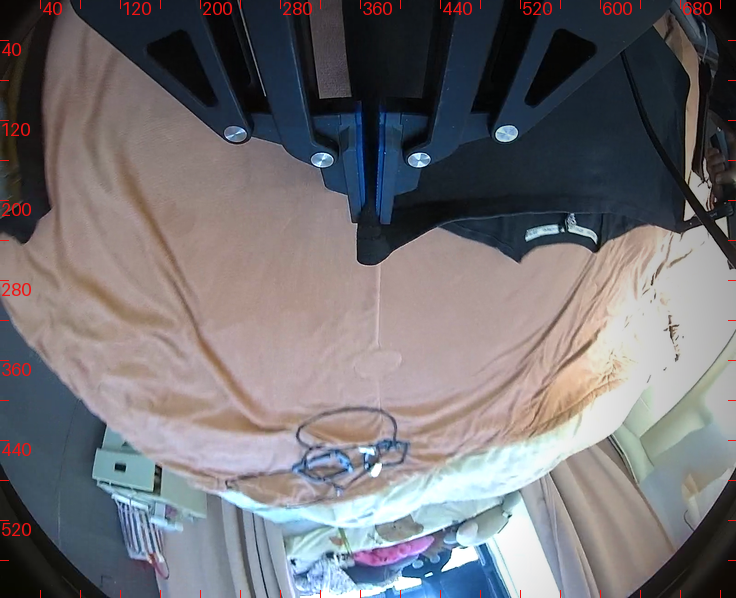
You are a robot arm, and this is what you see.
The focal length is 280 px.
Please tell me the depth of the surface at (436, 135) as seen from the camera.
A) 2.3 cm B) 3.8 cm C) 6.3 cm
C) 6.3 cm
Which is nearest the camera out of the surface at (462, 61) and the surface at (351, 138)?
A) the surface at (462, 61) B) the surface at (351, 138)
A) the surface at (462, 61)
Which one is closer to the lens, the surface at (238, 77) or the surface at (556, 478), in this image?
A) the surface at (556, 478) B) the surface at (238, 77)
B) the surface at (238, 77)
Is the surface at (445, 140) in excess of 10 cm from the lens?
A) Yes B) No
B) No
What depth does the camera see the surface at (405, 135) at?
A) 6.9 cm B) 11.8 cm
A) 6.9 cm
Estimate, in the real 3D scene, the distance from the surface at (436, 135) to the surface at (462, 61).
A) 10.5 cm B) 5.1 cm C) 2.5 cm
C) 2.5 cm
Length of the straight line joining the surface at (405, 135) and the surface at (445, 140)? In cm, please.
1.1 cm
